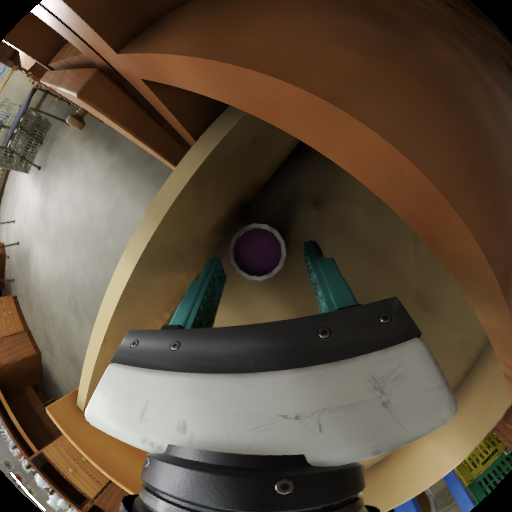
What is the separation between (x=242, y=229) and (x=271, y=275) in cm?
4.1

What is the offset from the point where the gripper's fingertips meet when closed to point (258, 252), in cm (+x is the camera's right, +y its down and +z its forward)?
(-0.3, -0.6, 0.2)

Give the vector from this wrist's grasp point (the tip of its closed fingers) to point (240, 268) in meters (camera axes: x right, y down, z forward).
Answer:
(-0.018, 0.006, 0.005)

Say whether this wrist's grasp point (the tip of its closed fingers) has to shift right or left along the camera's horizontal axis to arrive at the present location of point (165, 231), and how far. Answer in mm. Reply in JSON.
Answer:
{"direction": "left", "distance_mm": 55}

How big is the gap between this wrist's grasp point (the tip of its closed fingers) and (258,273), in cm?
1.1

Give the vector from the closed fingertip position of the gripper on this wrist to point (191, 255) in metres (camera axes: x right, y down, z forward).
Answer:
(-0.058, -0.004, 0.006)

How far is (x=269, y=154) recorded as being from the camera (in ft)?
0.49

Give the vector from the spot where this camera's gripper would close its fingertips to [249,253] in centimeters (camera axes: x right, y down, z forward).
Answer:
(-1.0, -0.6, 0.3)

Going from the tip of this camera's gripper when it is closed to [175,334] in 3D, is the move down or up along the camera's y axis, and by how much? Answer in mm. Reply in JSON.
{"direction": "down", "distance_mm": 26}

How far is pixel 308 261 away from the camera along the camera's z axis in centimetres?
12.2

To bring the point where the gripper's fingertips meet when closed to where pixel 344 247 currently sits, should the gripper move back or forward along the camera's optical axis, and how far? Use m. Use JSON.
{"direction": "forward", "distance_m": 0.032}

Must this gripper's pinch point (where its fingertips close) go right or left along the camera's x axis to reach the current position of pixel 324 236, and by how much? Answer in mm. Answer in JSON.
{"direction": "right", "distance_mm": 61}

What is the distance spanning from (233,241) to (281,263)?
4.0cm

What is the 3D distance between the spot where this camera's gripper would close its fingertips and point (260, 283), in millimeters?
50

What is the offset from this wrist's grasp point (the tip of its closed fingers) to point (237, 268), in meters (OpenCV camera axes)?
(-0.020, 0.006, 0.001)

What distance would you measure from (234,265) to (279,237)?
4.0 centimetres

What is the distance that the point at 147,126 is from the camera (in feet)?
0.30

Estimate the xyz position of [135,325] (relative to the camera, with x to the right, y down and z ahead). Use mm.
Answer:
(-100, 58, 140)

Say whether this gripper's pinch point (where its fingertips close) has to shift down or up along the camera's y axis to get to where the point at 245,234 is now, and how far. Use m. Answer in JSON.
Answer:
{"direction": "up", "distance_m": 0.020}

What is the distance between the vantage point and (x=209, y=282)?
4.84 inches
